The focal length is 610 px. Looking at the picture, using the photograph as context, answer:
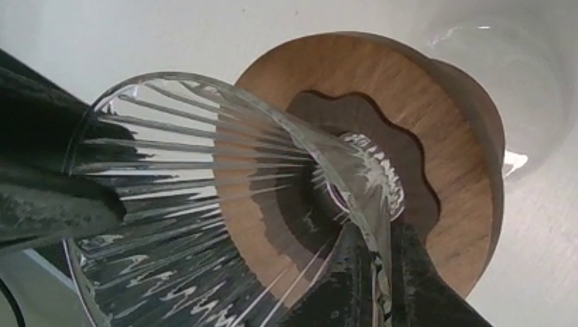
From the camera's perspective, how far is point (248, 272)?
0.191 m

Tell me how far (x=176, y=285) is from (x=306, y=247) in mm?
40

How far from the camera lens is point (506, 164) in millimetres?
301

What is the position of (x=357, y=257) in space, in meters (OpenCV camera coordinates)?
(0.013, 0.018, 0.115)

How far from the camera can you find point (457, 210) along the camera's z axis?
0.165 meters

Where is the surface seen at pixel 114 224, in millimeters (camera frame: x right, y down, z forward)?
(-42, 15, 160)

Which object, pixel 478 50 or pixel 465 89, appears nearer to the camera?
pixel 465 89

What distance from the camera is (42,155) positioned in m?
0.159

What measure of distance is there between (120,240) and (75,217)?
25 millimetres

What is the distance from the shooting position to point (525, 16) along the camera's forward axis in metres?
0.277

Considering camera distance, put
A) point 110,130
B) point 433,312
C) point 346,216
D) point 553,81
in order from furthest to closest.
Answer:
point 553,81 > point 346,216 > point 110,130 > point 433,312

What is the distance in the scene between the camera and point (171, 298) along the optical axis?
18.1 cm

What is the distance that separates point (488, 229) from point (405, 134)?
0.035 m

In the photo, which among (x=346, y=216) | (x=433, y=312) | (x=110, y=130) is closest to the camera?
(x=433, y=312)

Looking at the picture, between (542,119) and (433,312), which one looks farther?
(542,119)

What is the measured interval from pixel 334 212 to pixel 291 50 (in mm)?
54

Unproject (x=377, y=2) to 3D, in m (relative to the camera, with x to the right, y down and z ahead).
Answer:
(0.047, -0.086, 0.320)

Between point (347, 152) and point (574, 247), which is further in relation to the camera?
point (574, 247)

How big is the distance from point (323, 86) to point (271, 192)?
37 mm

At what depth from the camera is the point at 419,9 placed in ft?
1.009

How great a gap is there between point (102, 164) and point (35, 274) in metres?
0.451

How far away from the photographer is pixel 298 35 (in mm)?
354

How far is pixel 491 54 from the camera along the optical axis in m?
0.292
